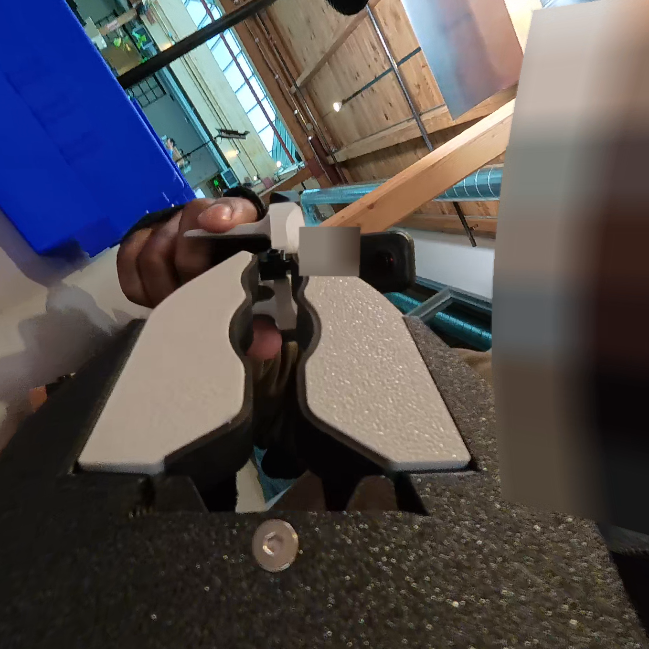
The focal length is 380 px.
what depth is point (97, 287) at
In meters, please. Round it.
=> About 0.29 m
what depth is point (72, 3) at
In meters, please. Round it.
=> About 3.27 m
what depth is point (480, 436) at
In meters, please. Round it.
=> About 0.07 m
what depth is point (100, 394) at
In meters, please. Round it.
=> About 0.07 m
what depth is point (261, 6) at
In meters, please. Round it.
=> About 1.29 m
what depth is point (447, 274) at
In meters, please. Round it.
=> About 3.74 m
